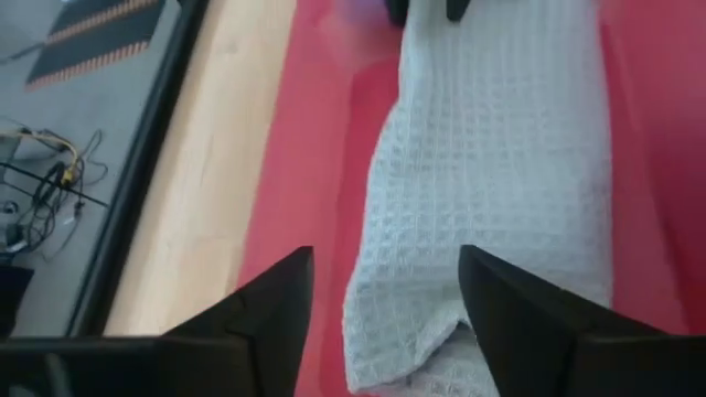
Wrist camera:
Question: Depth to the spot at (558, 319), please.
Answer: 63 millimetres

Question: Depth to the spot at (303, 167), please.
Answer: 220 millimetres

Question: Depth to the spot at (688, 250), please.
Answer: 151 millimetres

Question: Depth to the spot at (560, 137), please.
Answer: 162 millimetres

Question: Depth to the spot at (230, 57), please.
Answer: 350 millimetres

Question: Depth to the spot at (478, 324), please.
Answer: 93 millimetres

